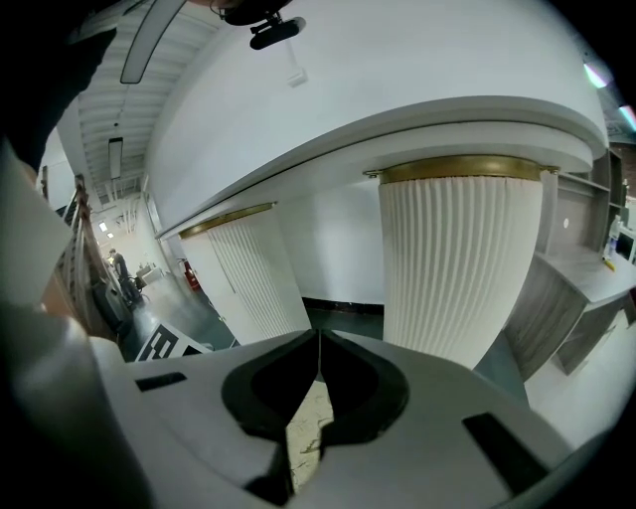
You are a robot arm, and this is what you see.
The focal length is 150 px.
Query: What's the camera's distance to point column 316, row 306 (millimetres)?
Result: 1021 mm
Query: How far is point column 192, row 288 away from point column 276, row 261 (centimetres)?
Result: 206.7 cm
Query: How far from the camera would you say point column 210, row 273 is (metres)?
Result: 0.446 m
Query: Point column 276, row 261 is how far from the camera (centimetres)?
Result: 58.1 cm
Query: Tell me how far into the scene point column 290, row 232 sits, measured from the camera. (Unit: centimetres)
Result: 84.0 cm
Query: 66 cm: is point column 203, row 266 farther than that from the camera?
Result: no
